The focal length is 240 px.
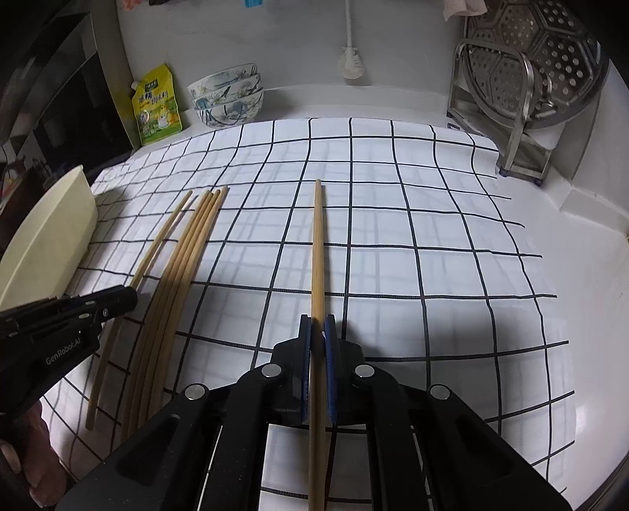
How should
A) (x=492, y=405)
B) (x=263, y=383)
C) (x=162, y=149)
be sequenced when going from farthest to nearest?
1. (x=162, y=149)
2. (x=492, y=405)
3. (x=263, y=383)

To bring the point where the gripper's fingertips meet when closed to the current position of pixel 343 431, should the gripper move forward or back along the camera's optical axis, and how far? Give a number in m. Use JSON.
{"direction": "back", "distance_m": 0.032}

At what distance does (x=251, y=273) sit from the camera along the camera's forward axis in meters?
0.159

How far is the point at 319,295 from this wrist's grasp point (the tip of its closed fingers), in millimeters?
23

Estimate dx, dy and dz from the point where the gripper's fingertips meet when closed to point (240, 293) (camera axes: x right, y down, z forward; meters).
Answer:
(-0.050, -0.020, 0.020)

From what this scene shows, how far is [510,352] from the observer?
0.106 m

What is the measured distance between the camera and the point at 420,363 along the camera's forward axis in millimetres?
113

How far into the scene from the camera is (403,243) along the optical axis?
162 mm

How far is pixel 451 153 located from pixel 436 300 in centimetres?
18.4

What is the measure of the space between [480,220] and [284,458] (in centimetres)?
22.0

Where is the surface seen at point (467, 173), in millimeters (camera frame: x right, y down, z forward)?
(167, -104, 213)

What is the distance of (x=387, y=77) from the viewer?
1.040 feet

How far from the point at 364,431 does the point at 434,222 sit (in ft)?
0.502

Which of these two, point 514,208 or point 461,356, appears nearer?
point 461,356

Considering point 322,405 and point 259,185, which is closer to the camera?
point 322,405

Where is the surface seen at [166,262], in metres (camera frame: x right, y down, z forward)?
(-0.122, -0.005, 0.171)

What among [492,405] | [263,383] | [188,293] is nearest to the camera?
[263,383]

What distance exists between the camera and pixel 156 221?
206 millimetres

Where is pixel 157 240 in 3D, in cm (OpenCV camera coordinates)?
(-14.2, -2.5, 18.3)

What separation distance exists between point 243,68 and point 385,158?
0.245 metres

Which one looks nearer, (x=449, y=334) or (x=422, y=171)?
(x=449, y=334)

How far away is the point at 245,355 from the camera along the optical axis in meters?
0.125

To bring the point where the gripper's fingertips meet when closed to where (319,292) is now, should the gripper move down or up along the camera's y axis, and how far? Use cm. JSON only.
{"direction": "up", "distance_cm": 2.3}

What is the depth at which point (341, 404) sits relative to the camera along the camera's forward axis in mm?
66

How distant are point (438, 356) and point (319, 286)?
0.264 ft

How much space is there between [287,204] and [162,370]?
0.158m

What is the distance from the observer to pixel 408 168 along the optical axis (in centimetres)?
22.0
